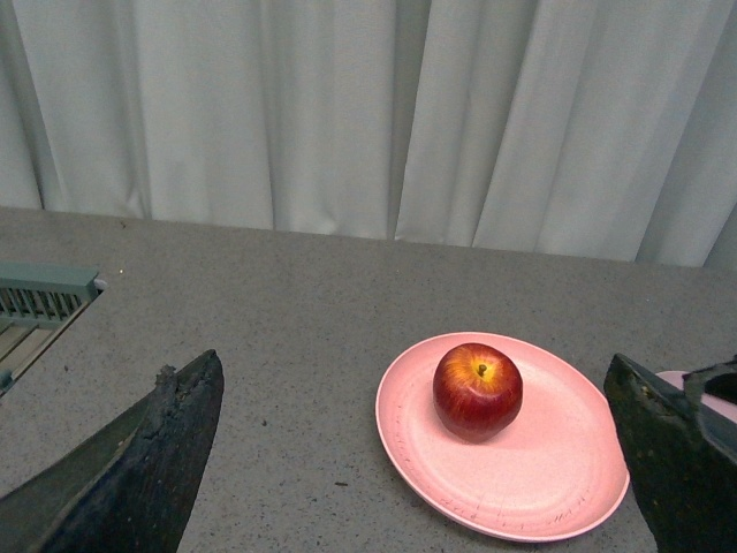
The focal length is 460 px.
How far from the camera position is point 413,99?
0.650 metres

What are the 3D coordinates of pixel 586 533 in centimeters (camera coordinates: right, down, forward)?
(17.3, 19.8, 36.0)

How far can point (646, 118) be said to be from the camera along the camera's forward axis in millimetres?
615

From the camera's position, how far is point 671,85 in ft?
1.939

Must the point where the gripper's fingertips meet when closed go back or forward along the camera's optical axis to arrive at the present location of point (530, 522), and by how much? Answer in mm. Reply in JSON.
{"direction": "forward", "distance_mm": 257}

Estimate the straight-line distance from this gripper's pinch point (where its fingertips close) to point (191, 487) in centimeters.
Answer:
5.0

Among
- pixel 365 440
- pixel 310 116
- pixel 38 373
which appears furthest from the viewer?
pixel 310 116

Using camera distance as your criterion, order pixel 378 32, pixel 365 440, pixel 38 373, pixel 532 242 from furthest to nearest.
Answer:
pixel 532 242 → pixel 378 32 → pixel 38 373 → pixel 365 440

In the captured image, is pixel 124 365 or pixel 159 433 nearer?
pixel 159 433

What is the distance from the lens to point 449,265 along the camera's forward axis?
69.4 cm

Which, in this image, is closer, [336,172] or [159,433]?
[159,433]

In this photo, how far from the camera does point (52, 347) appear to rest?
50.7 cm

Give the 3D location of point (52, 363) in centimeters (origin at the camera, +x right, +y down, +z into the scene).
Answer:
(-33.6, 8.5, 48.6)

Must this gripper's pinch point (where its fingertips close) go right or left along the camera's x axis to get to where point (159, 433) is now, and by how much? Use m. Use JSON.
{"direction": "left", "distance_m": 0.044}

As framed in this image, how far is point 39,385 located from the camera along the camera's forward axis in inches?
18.14

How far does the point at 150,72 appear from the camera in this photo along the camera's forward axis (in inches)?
25.35

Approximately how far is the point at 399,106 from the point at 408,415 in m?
0.439

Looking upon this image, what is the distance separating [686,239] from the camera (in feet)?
2.367

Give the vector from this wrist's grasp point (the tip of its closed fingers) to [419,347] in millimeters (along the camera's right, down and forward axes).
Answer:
(45, 49, 389)

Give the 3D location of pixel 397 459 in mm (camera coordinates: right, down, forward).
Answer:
(26, 147, 387)

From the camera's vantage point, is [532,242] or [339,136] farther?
[532,242]

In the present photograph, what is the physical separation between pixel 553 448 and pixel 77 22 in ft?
2.587

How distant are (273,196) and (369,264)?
202 millimetres

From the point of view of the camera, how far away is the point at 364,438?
0.424 meters

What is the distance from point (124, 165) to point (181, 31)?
0.818 feet

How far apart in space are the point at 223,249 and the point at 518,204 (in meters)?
0.454

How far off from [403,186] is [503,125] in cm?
16.5
